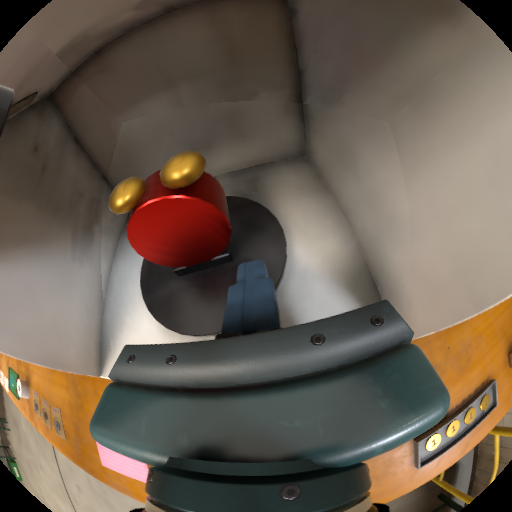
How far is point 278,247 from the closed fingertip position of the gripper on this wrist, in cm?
4.5

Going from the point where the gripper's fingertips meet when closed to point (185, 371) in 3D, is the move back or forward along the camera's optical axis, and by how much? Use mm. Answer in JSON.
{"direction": "back", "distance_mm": 99}

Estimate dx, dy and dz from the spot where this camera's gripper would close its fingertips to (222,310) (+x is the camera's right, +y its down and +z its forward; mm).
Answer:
(-27, 34, 11)

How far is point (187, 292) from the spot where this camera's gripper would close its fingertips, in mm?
72

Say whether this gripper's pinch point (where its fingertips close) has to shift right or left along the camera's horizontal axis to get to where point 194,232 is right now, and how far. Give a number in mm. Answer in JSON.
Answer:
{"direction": "left", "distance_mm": 44}

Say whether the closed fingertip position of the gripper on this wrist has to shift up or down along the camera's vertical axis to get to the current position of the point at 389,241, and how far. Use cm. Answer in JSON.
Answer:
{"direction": "up", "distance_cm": 2.3}

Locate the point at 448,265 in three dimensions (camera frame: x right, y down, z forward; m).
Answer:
(0.097, 0.005, 0.065)

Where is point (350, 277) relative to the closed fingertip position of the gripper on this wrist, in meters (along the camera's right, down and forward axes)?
(0.088, 0.007, 0.013)

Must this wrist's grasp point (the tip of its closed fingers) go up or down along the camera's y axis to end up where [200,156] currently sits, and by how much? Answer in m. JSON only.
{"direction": "up", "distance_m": 0.076}

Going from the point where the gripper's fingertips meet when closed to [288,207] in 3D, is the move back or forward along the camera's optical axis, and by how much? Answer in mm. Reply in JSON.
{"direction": "forward", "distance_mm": 70}

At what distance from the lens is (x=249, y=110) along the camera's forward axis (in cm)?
20.3

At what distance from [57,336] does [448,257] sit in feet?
1.03

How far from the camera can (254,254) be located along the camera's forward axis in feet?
0.61

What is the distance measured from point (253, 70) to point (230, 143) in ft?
0.35

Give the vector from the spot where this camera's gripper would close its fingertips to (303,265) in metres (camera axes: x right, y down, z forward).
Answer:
(0.046, -0.004, 0.029)

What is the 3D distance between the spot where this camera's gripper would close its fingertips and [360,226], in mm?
108

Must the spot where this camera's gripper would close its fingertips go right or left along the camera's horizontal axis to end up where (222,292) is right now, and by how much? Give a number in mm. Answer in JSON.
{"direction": "left", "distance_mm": 28}

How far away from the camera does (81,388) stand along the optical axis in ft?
0.68

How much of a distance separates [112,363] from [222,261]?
0.18m

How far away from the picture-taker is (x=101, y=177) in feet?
0.73
